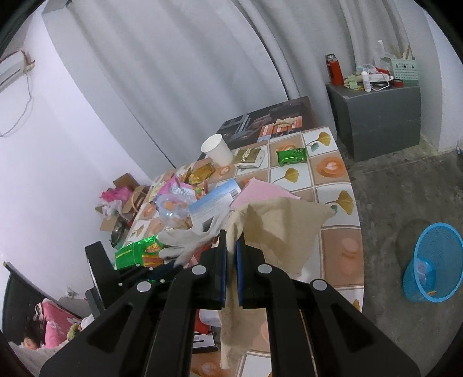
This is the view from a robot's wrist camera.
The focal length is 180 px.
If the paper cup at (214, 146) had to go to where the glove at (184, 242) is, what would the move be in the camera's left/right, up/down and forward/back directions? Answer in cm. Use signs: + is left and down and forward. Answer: [+4.3, +22.5, -17.4]
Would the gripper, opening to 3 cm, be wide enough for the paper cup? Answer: No.
